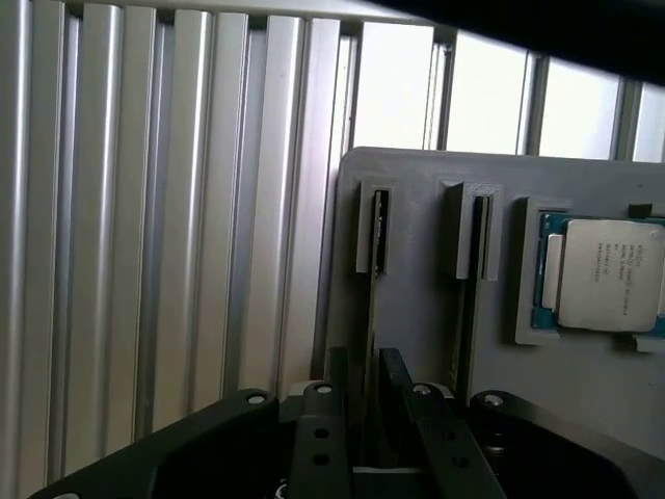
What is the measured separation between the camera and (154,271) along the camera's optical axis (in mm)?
181

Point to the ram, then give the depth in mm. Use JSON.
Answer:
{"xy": [372, 312], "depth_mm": 156}

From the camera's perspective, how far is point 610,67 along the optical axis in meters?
0.17

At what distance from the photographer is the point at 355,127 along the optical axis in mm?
173

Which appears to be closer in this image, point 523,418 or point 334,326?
point 523,418

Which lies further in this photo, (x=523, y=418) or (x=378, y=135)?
(x=378, y=135)

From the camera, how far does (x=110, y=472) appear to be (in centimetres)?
7.5

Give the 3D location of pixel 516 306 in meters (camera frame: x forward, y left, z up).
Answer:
(0.161, -0.073, -0.020)

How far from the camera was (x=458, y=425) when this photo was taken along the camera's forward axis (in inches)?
3.60

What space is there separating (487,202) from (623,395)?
105 mm

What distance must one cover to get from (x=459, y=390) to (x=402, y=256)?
0.06m

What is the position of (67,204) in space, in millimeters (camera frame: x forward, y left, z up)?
(180, 117, 22)

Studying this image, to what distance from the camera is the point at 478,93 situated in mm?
171

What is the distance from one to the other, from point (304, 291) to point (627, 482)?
0.412 ft

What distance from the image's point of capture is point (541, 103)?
171mm

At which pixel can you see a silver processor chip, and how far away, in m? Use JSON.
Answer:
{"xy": [608, 276], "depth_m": 0.153}

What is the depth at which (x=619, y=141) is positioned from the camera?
0.561 feet

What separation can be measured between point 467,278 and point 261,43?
130 mm
